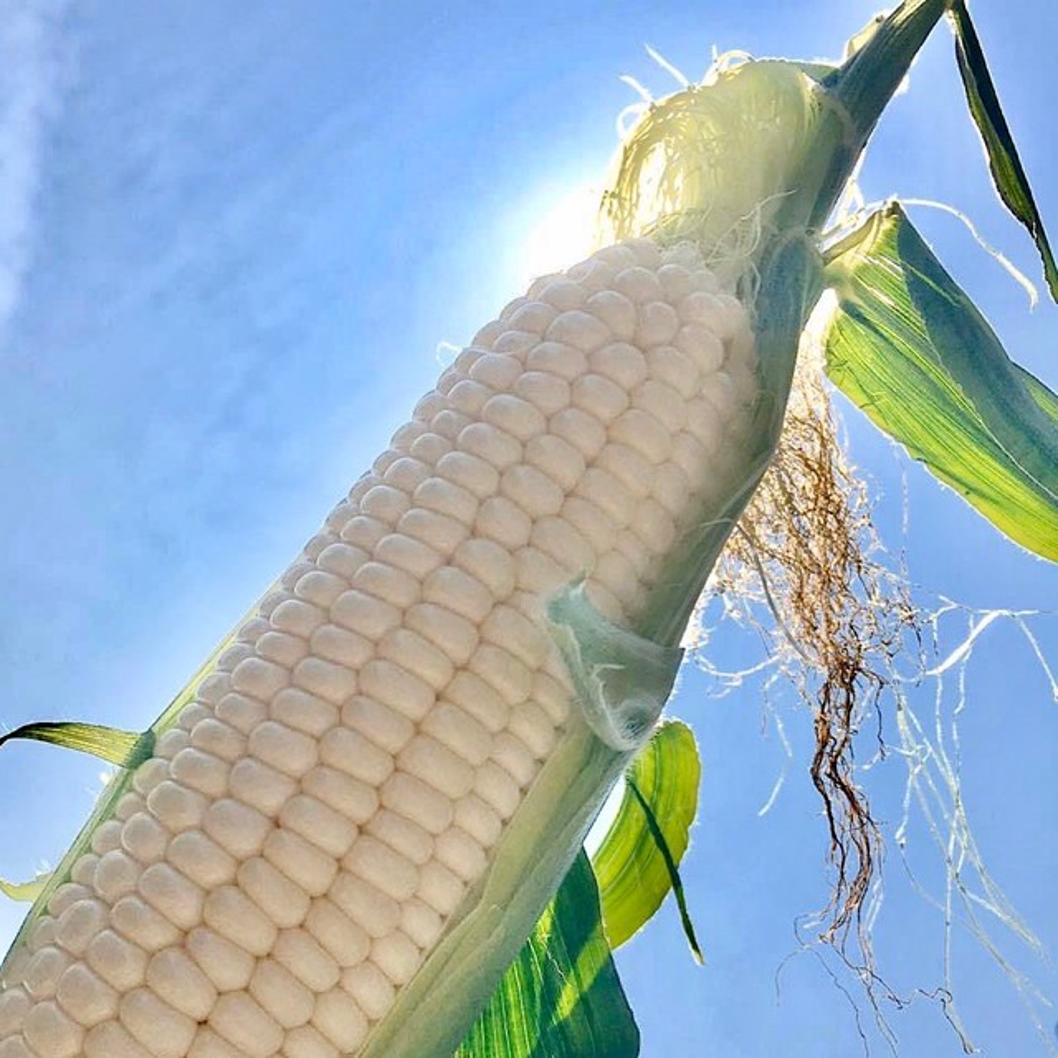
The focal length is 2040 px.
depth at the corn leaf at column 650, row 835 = 31.7cm
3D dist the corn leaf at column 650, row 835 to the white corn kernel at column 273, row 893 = 9.9cm
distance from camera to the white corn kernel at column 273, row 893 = 23.0cm
